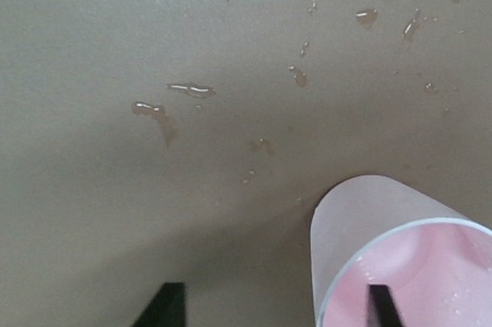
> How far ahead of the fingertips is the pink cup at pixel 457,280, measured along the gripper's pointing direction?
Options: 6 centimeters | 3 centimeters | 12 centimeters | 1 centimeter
3 centimeters
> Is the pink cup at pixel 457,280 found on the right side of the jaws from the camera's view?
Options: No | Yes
Yes
